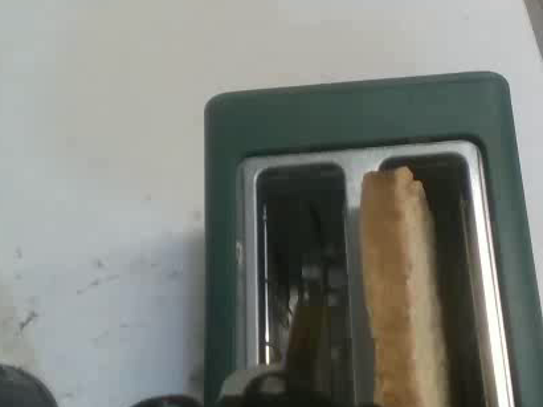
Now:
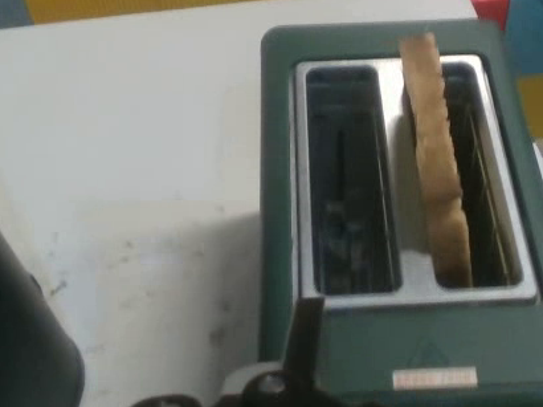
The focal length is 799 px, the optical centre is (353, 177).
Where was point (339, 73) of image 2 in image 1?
[298, 169]
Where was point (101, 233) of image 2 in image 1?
[68, 250]
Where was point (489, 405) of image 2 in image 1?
out of view
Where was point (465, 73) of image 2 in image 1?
[454, 167]
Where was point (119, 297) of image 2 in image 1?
[92, 330]
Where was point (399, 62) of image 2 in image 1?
[372, 155]
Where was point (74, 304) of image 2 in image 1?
[46, 339]
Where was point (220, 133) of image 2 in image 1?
[193, 111]
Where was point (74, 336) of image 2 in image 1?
[49, 377]
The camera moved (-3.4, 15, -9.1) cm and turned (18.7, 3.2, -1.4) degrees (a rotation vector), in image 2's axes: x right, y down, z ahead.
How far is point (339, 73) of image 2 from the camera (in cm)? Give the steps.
Same point in image 1: (298, 169)
Lens distortion: small
Corrected for the turn = (298, 169) rotated by (-18.7, -3.2, 1.4) degrees = (245, 437)
Parallax in y = 437 − 73 = 364 px
Pixels from centre = 437 − 177 = 260 px
Depth = (focal length × move down − pixels from centre × move ahead) / parallax = (799 × 15 − 260 × (-9.1)) / 364 = (11985 − (-2366)) / 364 = 14351 / 364 = 39.4 cm
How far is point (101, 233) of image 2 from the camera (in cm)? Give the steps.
Same point in image 1: (68, 250)
Lens distortion: small
Corrected for the turn = (68, 250) rotated by (-18.7, -3.2, 1.4) degrees = (-17, 528)
Parallax in y = 528 − 233 = 295 px
Pixels from centre = 528 − 177 = 351 px
Depth = (focal length × move down − pixels from centre × move ahead) / parallax = (799 × 15 − 351 × (-9.1)) / 295 = (11985 − (-3194.1)) / 295 = 15179.1 / 295 = 51.5 cm
